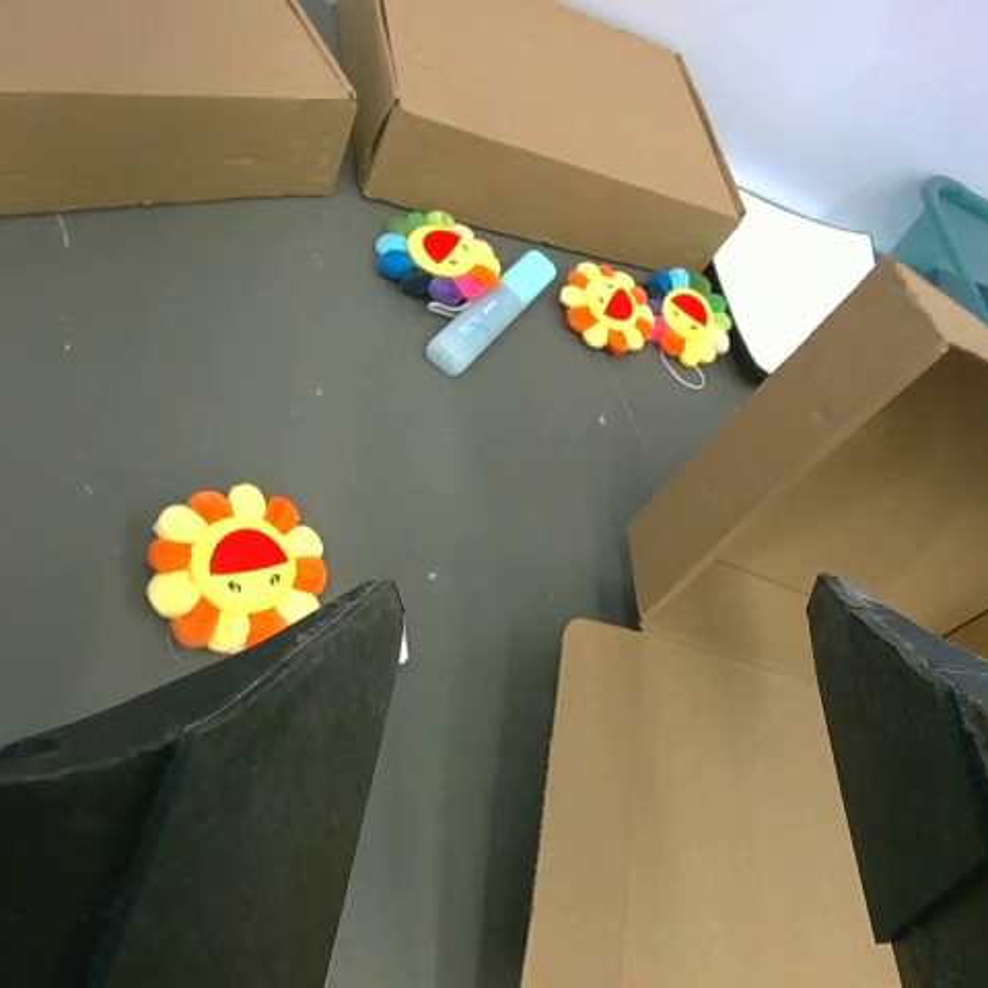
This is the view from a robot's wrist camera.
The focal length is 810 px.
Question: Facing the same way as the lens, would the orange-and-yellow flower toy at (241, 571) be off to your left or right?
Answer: Left

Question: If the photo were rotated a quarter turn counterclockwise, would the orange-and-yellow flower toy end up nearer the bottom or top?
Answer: Bottom

